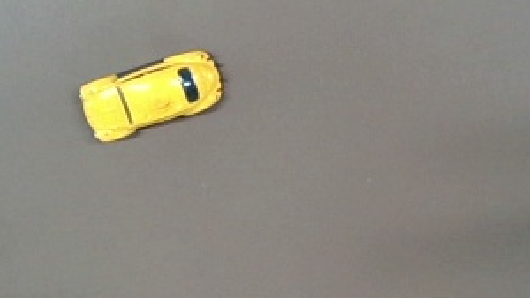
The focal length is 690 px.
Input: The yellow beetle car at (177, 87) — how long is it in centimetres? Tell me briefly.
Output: In real life, the yellow beetle car at (177, 87) is about 10.5 cm long.
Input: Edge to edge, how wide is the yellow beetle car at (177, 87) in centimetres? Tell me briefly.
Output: Width-wise, the yellow beetle car at (177, 87) comes in at 4.4 cm.
